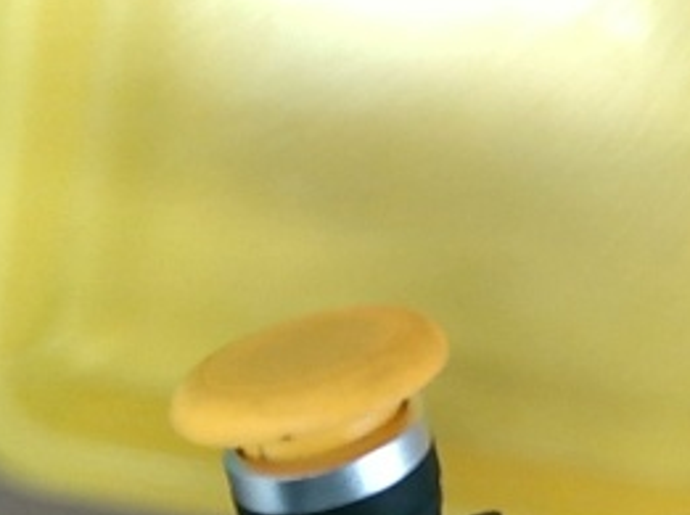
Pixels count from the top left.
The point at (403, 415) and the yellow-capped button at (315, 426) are 1.3 centimeters apart.
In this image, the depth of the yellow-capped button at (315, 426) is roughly 13.8 centimeters.
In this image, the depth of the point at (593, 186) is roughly 29.1 centimeters.
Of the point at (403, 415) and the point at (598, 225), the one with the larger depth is the point at (598, 225).
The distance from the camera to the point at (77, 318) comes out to 30.9 centimeters.
